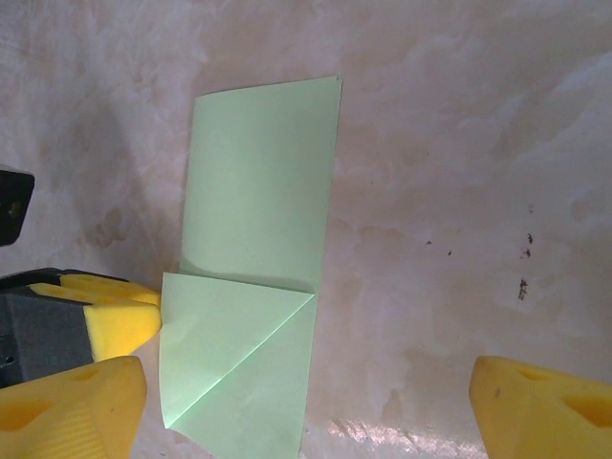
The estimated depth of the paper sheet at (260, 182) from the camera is 18.8 cm.
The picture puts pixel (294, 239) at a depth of 17.4 cm.
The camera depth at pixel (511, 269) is 12.1 cm.
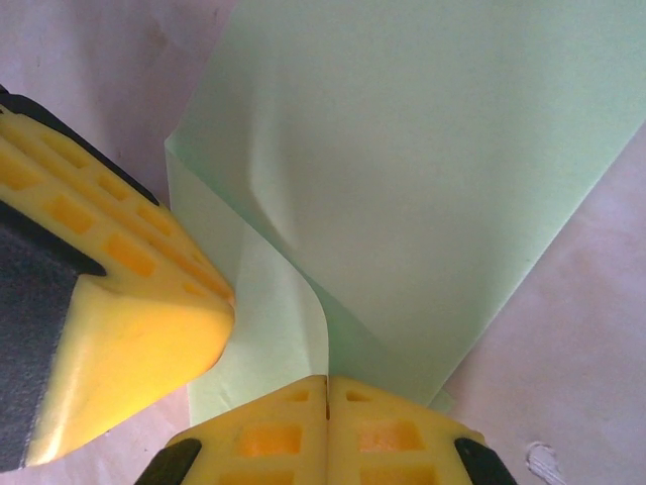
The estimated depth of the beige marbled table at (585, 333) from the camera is 7.4 cm.
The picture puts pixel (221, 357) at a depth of 10.8 cm.
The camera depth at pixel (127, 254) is 7.5 cm.
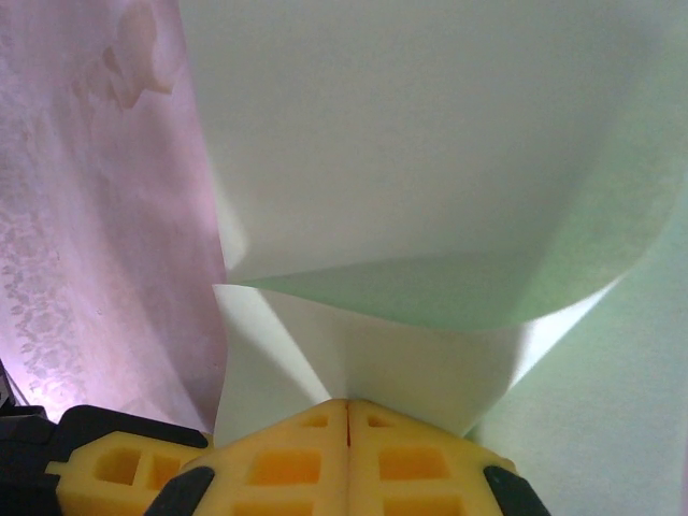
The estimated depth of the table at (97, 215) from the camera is 17.8 cm.
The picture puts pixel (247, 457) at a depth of 6.7 cm.
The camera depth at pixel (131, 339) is 18.3 cm.
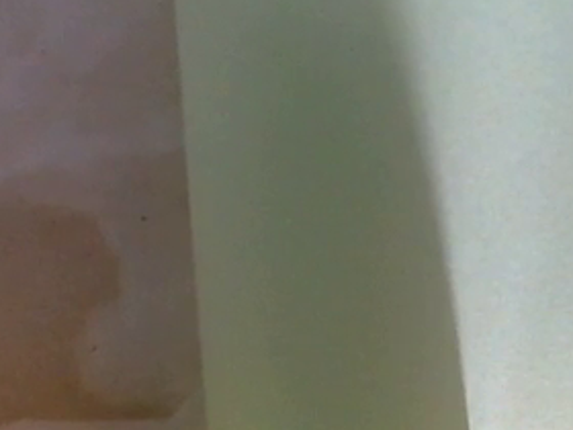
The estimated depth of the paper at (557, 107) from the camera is 9.1 cm.
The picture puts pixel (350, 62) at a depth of 8.2 cm.
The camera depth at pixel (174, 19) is 7.7 cm.
